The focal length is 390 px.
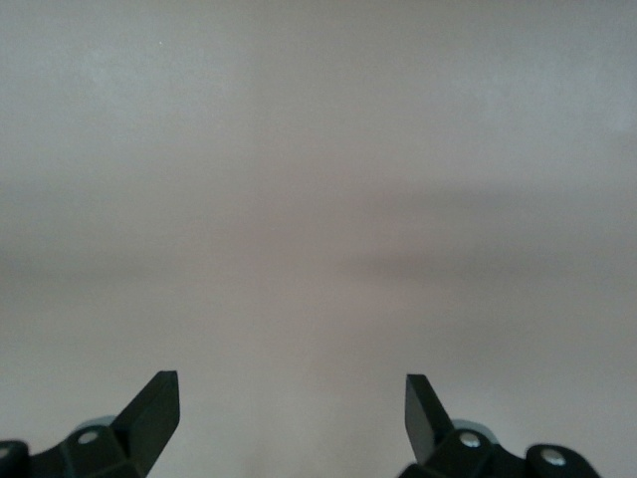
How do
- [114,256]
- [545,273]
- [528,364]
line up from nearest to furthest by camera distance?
[114,256], [545,273], [528,364]

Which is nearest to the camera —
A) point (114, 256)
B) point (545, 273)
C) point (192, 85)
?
point (192, 85)

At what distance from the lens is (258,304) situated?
1.848ft

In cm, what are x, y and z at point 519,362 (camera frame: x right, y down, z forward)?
(31.7, 19.6, 61.3)

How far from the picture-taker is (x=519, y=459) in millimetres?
103

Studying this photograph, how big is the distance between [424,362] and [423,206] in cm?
25.3

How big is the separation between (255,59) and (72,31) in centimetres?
21.4

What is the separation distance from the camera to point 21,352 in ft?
1.87

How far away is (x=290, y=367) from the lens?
23.57 inches

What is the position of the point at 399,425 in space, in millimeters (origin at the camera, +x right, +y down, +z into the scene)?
(132, 310, 642)

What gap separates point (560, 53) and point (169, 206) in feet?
1.76

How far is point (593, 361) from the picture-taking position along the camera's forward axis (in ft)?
2.03

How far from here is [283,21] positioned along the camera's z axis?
1.484ft

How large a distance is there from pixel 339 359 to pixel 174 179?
35.8 cm

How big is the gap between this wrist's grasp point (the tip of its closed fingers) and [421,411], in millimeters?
60

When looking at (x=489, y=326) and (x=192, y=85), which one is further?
(x=489, y=326)

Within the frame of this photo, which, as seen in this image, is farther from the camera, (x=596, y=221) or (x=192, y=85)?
(x=596, y=221)

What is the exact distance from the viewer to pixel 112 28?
44.7 cm

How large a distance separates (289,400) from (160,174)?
396mm

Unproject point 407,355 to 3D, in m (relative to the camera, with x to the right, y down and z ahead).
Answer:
(0.135, 0.179, 0.600)

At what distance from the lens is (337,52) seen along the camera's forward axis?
0.47 metres

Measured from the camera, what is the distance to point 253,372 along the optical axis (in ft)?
1.96

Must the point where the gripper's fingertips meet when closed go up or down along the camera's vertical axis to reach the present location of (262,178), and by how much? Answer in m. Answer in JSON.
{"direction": "up", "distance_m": 0.141}

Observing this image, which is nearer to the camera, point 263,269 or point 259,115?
point 259,115

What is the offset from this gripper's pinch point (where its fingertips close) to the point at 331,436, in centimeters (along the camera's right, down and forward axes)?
(2.9, 26.9, 47.9)

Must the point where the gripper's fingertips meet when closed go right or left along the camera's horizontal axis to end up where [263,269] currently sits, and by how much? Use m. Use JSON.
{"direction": "left", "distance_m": 0.071}

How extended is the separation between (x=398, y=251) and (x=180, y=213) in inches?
12.00
